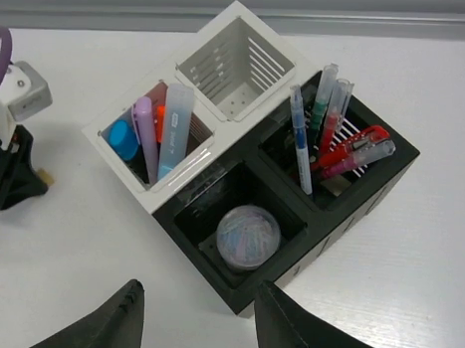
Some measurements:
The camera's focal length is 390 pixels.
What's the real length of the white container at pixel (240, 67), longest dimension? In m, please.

approximately 0.186 metres

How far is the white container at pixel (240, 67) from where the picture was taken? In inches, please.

approximately 16.4 inches

